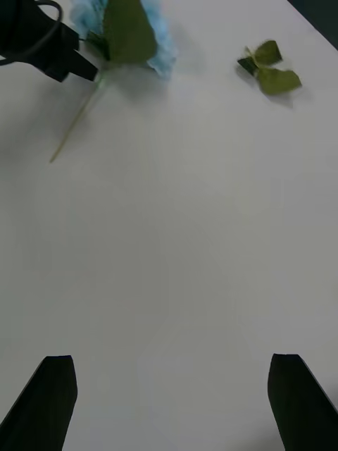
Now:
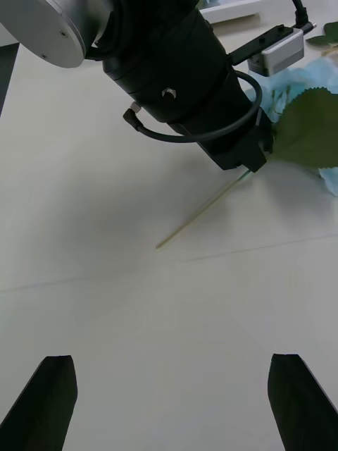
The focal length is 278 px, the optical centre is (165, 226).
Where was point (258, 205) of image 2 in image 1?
[114, 105]
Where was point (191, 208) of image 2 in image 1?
[67, 124]
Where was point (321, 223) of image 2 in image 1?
[159, 103]
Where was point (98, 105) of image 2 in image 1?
out of view
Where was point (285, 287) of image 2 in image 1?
[143, 154]
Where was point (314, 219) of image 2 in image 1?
[154, 101]
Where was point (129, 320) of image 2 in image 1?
[44, 216]
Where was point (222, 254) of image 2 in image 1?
[97, 148]
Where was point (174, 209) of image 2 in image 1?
[55, 129]
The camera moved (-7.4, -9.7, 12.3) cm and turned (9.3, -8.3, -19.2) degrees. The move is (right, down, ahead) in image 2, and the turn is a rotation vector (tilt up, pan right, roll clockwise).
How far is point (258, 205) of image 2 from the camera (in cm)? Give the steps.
In image 1: (114, 105)
Lens distortion: small
With the camera's turn undone = (114, 105) rotated by (-9.3, 8.3, 19.2) degrees = (188, 153)
Parallax in x = 188 − 258 = -70 px
Pixels from centre = 188 − 165 = 23 px
Depth = (focal length × move right − pixels from centre × move ahead) / parallax = (278 × (-7.4) − 23 × 12.3) / (-70) = (-2057.2 − 282.9) / (-70) = -2340.1 / (-70) = 33.4 cm
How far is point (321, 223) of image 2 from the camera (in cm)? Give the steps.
In image 1: (159, 103)
Lens distortion: small
With the camera's turn undone = (159, 103) rotated by (-9.3, 8.3, 19.2) degrees = (230, 163)
Parallax in x = 230 − 321 = -91 px
Pixels from centre = 230 − 165 = 65 px
Depth = (focal length × move right − pixels from centre × move ahead) / parallax = (278 × (-7.4) − 65 × 12.3) / (-91) = (-2057.2 − 799.5) / (-91) = -2856.7 / (-91) = 31.4 cm
